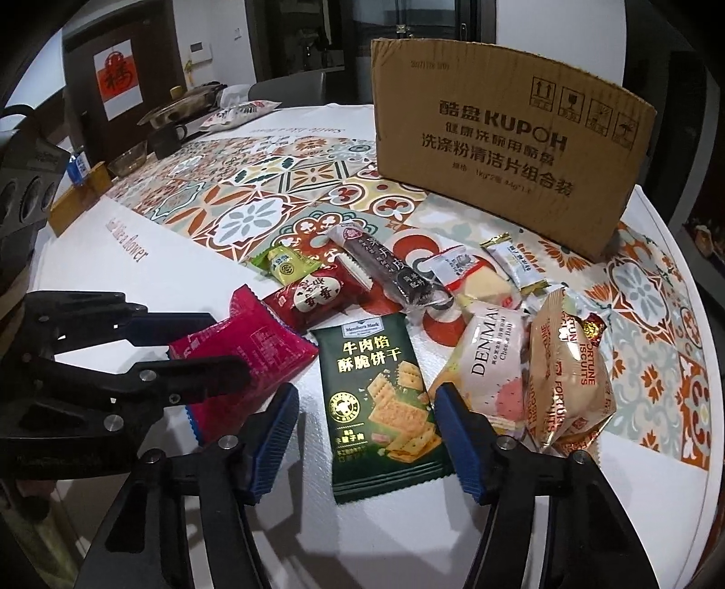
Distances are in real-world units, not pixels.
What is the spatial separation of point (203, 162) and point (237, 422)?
50.4cm

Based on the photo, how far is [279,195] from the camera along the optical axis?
0.868 feet

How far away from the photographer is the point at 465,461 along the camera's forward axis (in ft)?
0.25

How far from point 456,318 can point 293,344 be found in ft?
0.30

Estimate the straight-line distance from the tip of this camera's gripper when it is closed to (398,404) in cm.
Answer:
1.9

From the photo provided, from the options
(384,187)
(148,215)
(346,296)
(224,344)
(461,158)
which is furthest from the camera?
(148,215)

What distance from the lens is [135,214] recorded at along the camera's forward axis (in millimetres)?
313

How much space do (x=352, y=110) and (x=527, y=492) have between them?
0.73 m

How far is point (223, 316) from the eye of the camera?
0.553 ft

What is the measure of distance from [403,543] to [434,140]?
272mm

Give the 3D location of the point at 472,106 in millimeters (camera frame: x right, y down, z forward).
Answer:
(79, -154, 156)

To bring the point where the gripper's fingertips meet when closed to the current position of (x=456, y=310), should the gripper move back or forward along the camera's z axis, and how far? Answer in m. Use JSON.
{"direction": "forward", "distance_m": 0.030}

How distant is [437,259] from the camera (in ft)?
0.56

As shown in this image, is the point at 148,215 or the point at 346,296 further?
the point at 148,215

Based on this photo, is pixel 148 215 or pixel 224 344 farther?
pixel 148 215

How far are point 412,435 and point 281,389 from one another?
5.7 cm

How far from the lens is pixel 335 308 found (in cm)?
16.5

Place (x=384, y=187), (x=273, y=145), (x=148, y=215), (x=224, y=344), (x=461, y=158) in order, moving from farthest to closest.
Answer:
(x=273, y=145) > (x=148, y=215) > (x=384, y=187) > (x=461, y=158) > (x=224, y=344)

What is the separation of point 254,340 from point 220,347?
0.056ft

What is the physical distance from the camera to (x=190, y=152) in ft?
1.61

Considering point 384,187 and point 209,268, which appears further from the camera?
point 384,187

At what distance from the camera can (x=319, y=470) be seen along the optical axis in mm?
110

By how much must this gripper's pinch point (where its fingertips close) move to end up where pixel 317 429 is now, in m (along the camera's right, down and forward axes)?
(-0.024, 0.019, -0.007)

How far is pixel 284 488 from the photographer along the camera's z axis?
0.343 feet

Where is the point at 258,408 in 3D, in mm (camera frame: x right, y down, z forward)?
(-55, 48, 127)

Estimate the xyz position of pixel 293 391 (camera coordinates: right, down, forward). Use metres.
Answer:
(-0.031, 0.033, 0.112)

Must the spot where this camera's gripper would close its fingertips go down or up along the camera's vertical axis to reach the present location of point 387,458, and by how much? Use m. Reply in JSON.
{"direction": "down", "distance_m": 0.024}
